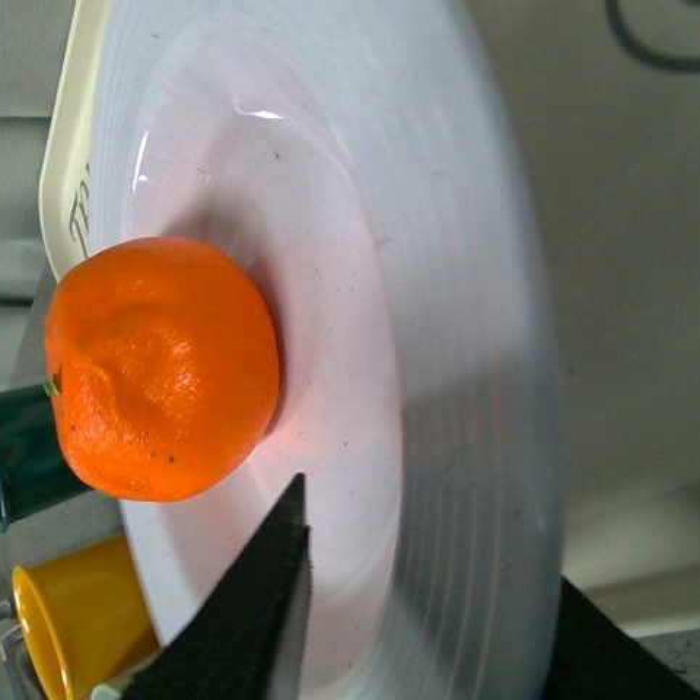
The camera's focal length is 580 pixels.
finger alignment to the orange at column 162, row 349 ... 0.04 m to the left, 0.00 m up
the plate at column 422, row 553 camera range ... 0.08 m
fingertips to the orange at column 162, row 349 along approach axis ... 0.04 m
